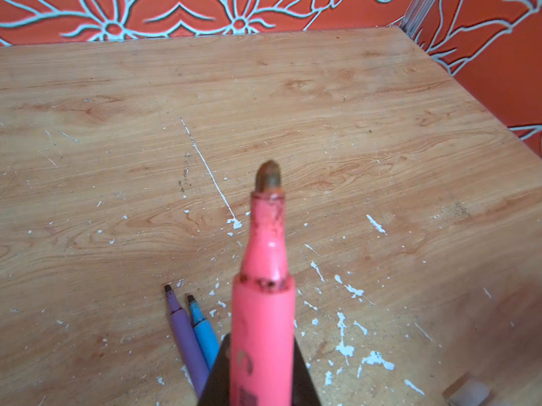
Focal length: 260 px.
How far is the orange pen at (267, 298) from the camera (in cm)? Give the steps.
Real size ≈ 1.4 cm
Endpoints: (232, 297), (295, 299)
Apparent size = √((295 - 232)² + (299 - 297)²) = 63 px
Distance = focal length · real size / apparent size = 260 · 1.4 / 63 = 5.8 cm
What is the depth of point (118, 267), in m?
0.25
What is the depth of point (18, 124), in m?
0.31
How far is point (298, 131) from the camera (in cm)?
38.2
